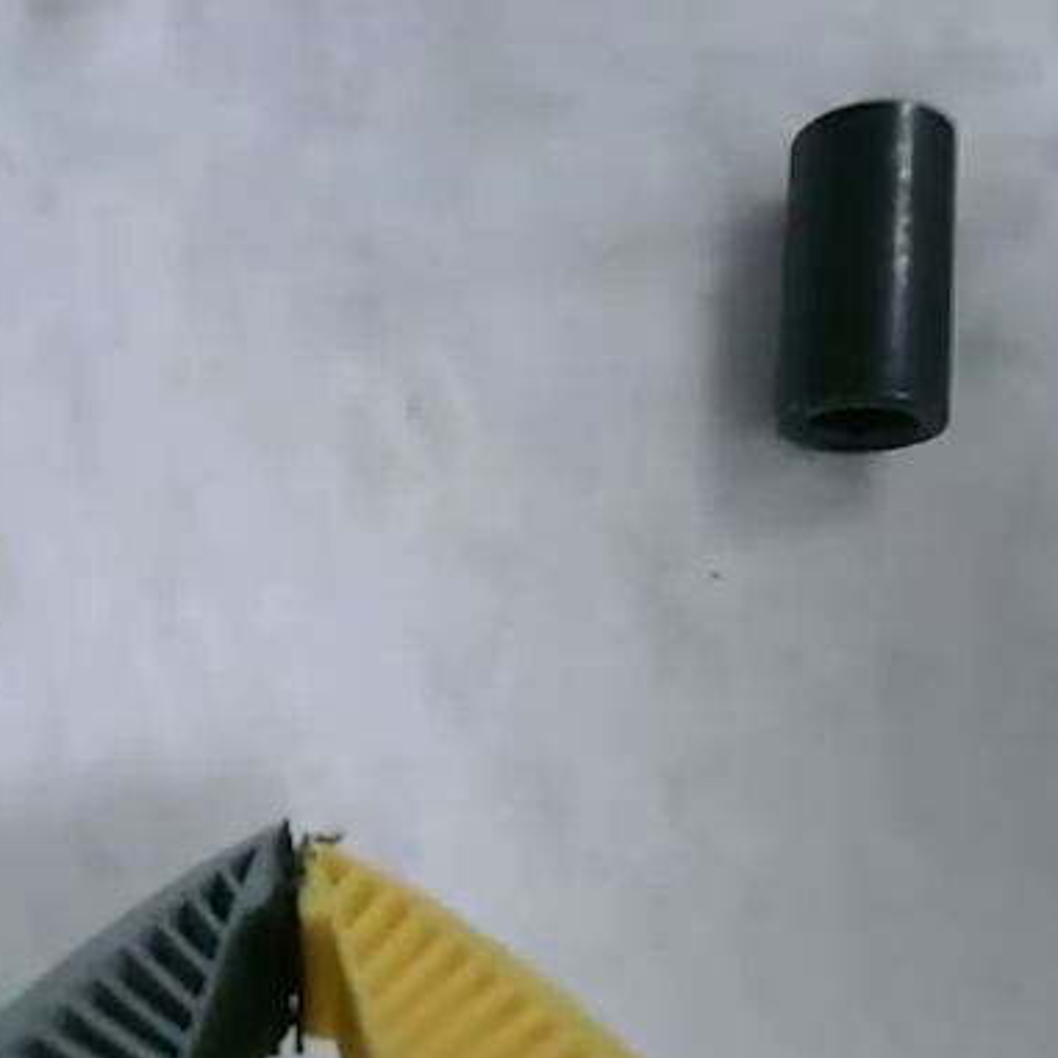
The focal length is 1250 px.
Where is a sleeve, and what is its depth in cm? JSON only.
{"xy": [867, 276], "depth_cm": 13.2}
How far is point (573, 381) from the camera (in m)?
0.148
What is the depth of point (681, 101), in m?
0.152
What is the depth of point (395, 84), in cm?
15.4
